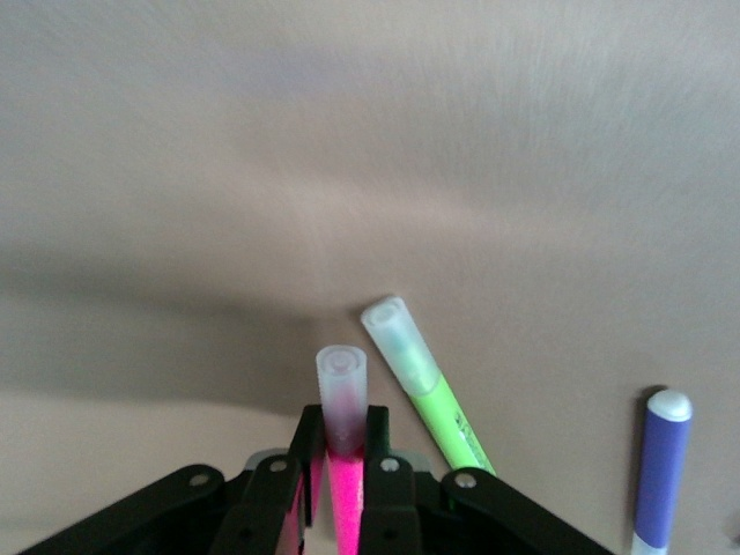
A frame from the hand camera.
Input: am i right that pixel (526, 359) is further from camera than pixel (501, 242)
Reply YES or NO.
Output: YES
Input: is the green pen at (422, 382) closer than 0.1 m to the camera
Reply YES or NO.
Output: NO
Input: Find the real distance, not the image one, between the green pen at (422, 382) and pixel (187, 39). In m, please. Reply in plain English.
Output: The distance is about 0.133 m.
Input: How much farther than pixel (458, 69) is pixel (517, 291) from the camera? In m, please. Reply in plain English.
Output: 0.036 m, approximately.
